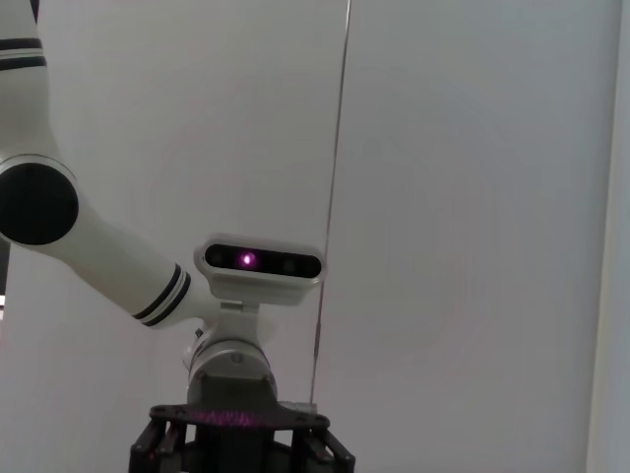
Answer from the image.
Camera-to-spot at pixel [387, 57] range? Reply in plain English.

It's roughly 73.3 cm from the lens.

How much is the distance from the spot at pixel [406, 389] to the spot at pixel [387, 57]? Reply in plain English.

Roughly 40.8 cm in a straight line.

Along the viewing direction, how far away is the spot at pixel [380, 436]? Reply in plain English.

Maybe 73.0 cm.

how far away is the spot at pixel [175, 79] from the camera in this shot
Reply in plain English.

I'd estimate 70.0 cm.

Checking: how far is the spot at pixel [589, 40] from my camera right now? Reply in plain English.

77.5 cm or so.

Tell me the distance between the spot at pixel [380, 436] and the spot at pixel [378, 155]. Reply in plain English.

Around 34.3 cm.

The spot at pixel [175, 79] and the spot at pixel [589, 40]: distance? Reply in plain English.

That's roughly 52.4 cm.

Looking at this photo, what's the depth of the spot at pixel [378, 155]? Reply in plain English.

Maybe 73.1 cm.

